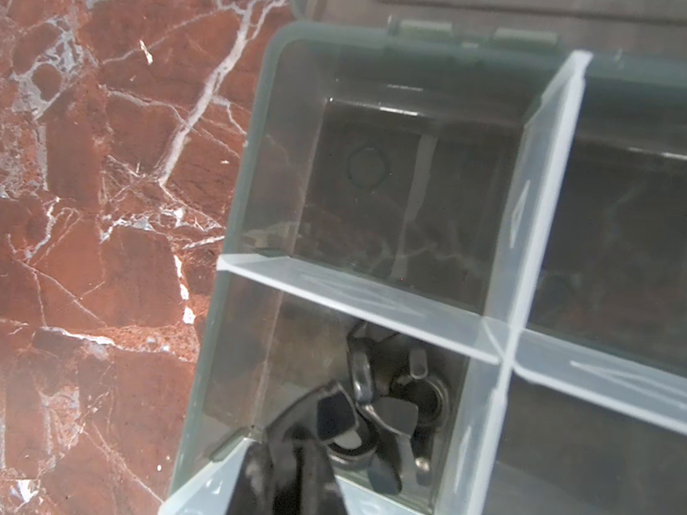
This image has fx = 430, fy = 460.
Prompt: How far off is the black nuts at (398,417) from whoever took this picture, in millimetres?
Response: 146 mm

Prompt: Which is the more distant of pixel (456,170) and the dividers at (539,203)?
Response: pixel (456,170)

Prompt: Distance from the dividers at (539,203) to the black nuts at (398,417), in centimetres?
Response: 8.0 cm

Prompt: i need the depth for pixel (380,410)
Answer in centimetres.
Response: 14.6 cm

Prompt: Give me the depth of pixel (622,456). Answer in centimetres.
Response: 14.8 cm

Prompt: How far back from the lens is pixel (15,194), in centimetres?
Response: 19.5 cm

